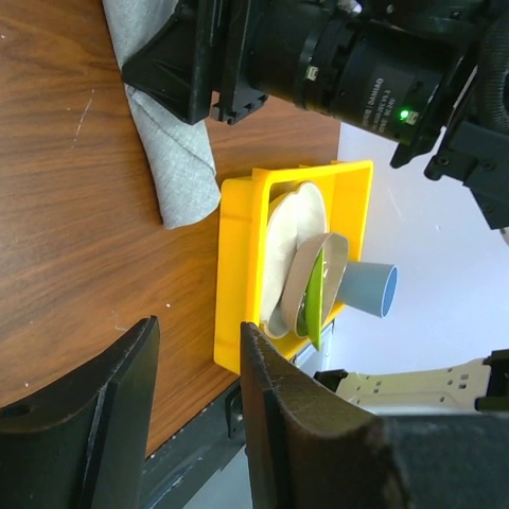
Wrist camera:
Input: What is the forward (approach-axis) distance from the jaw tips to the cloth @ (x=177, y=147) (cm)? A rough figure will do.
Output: Around 20 centimetres to go.
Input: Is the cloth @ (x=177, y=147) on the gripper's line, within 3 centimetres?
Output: No
